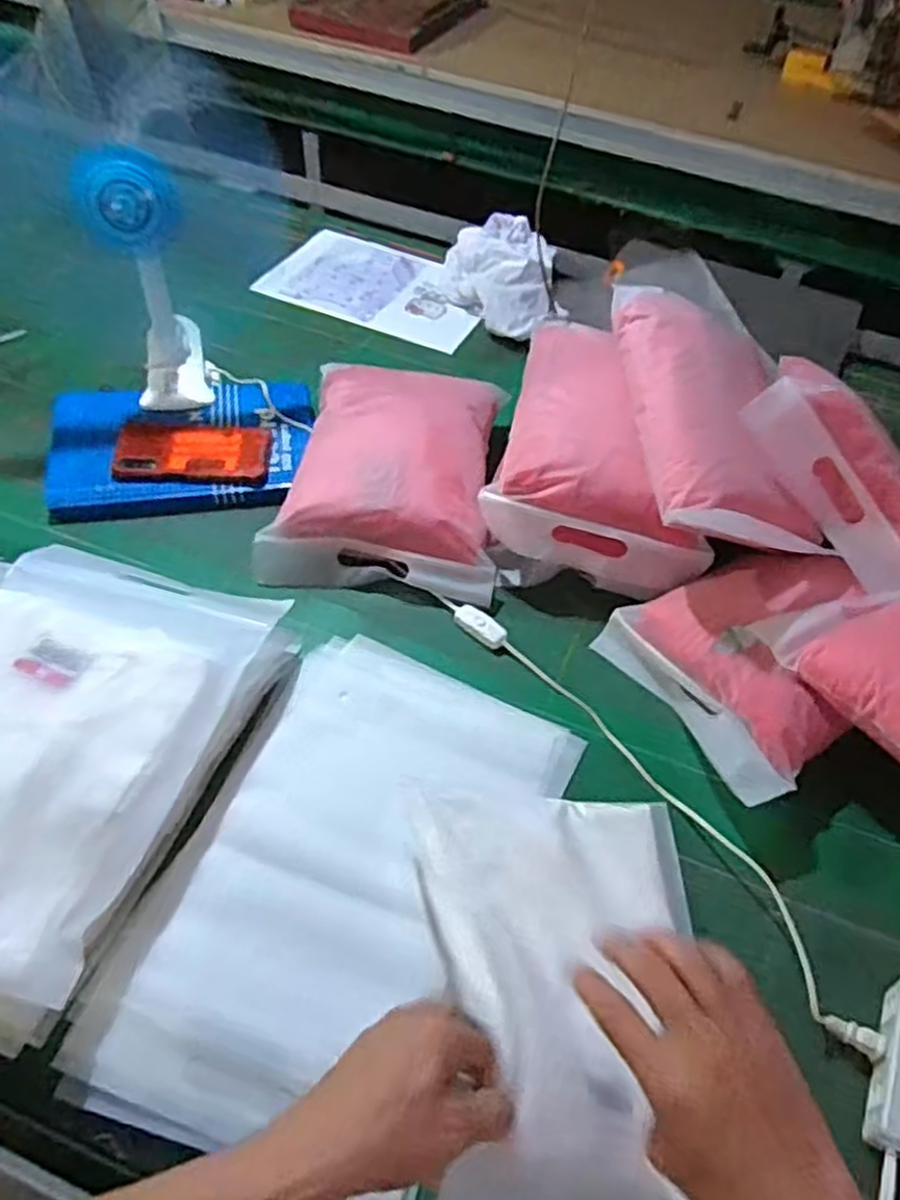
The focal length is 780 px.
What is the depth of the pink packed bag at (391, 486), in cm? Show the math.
Edge pixels: (251, 565), (495, 565)
Physical span across the line of sight ≈ 25.9 cm
Span in the image = 495 - 251 = 244 px
Distance from the camera = focal length × physical span / span in the image = 780 × 25.9 / 244 = 82.8 cm
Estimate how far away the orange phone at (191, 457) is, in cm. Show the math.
Edge pixels: (113, 452), (270, 456)
Physical span across the line of sight ≈ 17.0 cm
Span in the image = √((270 - 113)² + (456 - 452)²) = 157 px
Distance from the camera = focal length × physical span / span in the image = 780 × 17.0 / 157 = 84.5 cm
